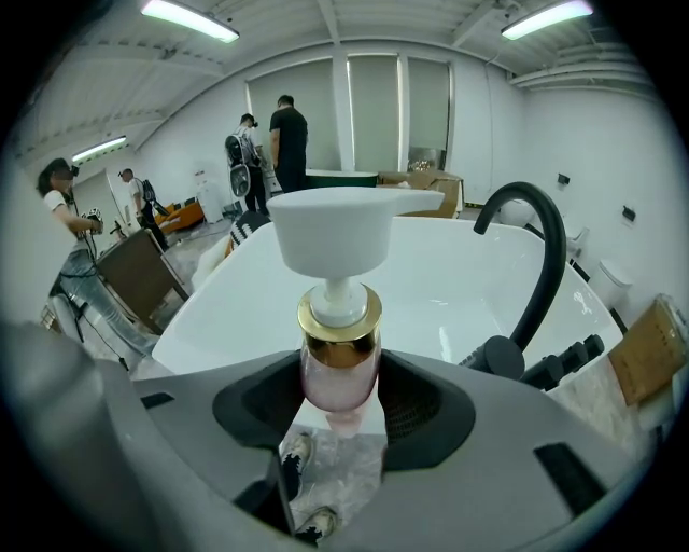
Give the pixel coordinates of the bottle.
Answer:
(341,373)

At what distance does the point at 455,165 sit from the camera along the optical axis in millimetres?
2150

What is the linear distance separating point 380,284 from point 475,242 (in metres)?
0.470

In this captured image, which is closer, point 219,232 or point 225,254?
point 225,254

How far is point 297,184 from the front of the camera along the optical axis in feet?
5.801

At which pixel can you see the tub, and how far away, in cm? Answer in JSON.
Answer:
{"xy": [441, 271], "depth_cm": 66.0}

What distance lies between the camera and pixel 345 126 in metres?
2.067

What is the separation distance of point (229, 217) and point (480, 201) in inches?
199.79

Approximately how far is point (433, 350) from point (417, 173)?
69.92 inches

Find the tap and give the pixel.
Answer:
(553,253)

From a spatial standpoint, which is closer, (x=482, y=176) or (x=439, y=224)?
(x=439, y=224)

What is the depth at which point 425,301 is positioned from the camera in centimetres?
74.9

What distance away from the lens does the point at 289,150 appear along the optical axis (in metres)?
1.470

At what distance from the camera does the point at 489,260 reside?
611 millimetres

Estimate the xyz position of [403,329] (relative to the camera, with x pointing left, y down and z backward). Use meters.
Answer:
(-0.267, 0.256, -0.704)

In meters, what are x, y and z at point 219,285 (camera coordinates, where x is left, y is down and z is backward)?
(0.396, 0.036, -0.436)

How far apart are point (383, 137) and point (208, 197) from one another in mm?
3555

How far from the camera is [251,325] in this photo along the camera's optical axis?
1.600 ft

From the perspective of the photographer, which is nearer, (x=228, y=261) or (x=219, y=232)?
(x=228, y=261)

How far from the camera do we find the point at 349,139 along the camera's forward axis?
219.7 cm
